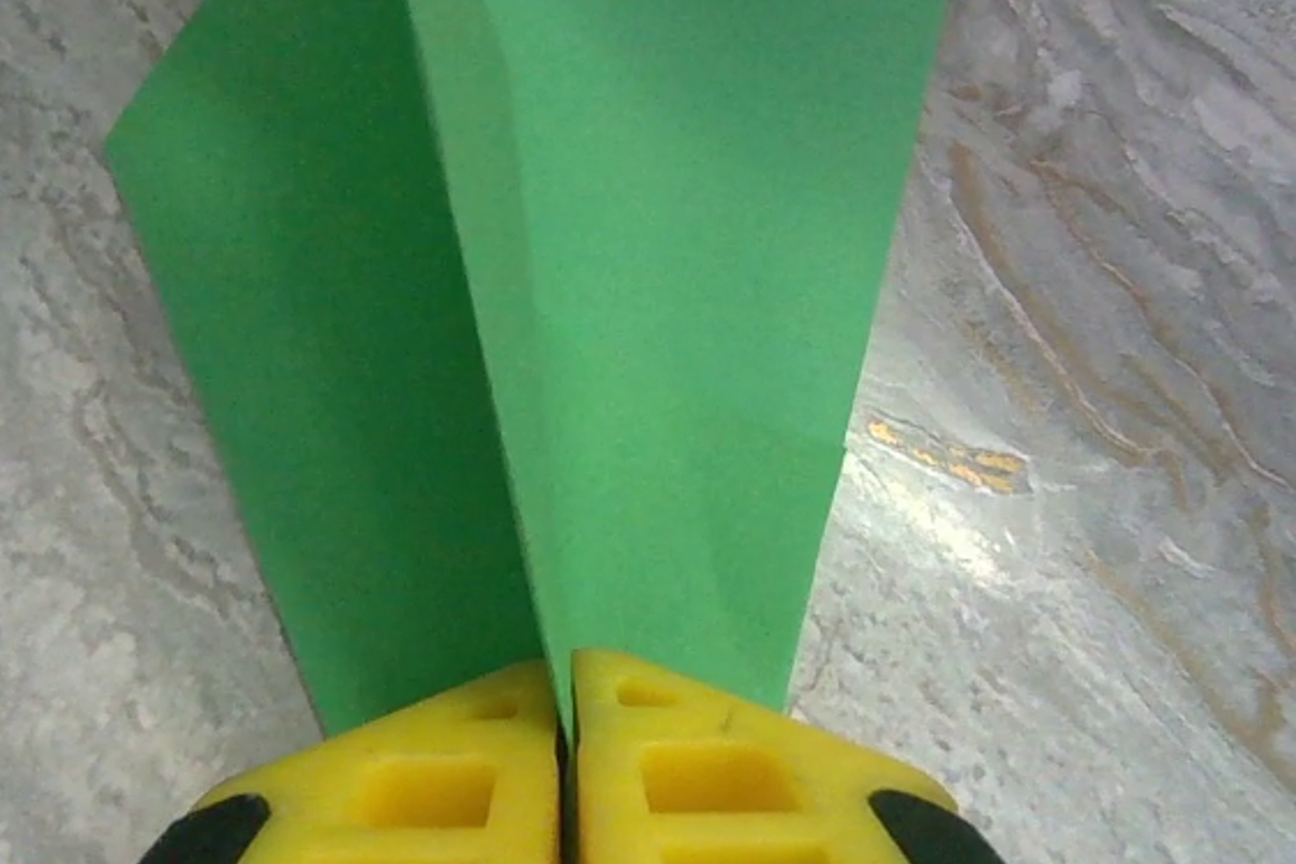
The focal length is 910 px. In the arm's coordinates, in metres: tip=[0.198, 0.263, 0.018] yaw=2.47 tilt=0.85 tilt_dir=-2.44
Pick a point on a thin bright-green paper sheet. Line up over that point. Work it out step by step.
Thin bright-green paper sheet: pixel (514, 162)
Spot straight below the gripper: (560, 702)
Gap right in the image ≈ -0.005 m
Gap up in the image ≈ 0.066 m
Image right, in the arm's axes = (cos(yaw), sin(yaw)) = (cos(2.47), sin(2.47)) = (-0.783, 0.622)
Image up, in the arm's axes = (-sin(yaw), cos(yaw)) = (-0.622, -0.783)
Move = gap right × image right + gap up × image up = -0.005 × (-0.783, 0.622) + 0.066 × (-0.622, -0.783) = (-0.037, -0.055) m
New position = tip + move = (0.198, 0.263) + (-0.037, -0.055) = (0.161, 0.208) m
Distance to move = √((-0.037)² + (-0.055)²) = 0.066 m
Already lined up (within 0.02 m)? 0.066 ≥ 0.02, so no
